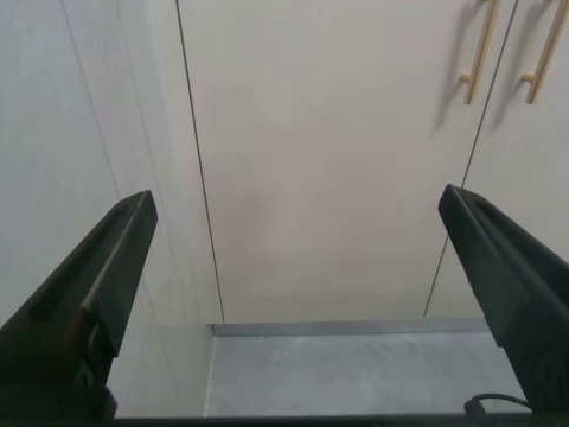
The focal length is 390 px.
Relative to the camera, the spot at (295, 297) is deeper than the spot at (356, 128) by 20.2 cm.
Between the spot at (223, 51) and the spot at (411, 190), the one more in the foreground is the spot at (223, 51).
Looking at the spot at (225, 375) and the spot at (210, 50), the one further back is the spot at (225, 375).
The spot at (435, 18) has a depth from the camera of 49.9 cm.
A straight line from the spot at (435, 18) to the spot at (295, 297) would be 53.6 cm long.
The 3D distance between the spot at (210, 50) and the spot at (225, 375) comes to 62.5 cm.
